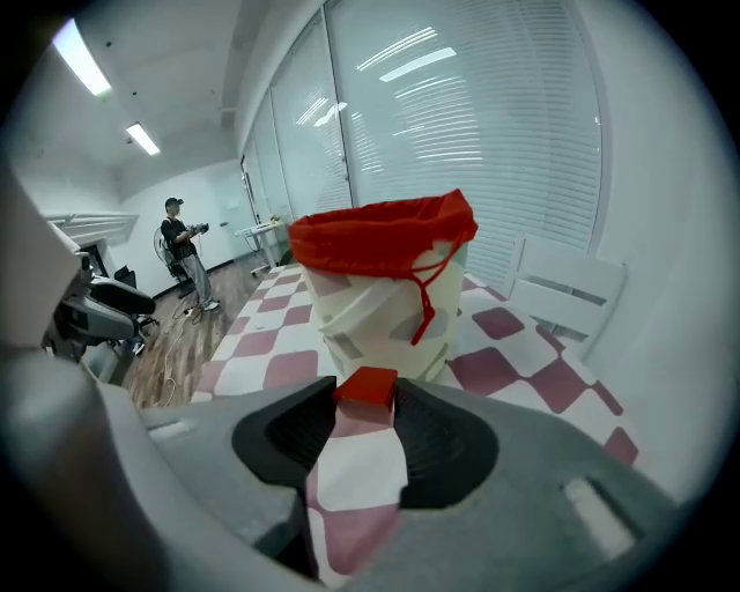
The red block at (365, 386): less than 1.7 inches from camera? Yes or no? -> no
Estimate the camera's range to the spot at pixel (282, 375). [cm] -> 22.9 centimeters
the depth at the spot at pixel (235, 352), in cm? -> 27.0 centimeters
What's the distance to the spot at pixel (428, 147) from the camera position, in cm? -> 53.2 centimeters
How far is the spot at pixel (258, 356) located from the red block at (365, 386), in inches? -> 9.8 inches
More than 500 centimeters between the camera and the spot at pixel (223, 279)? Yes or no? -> no
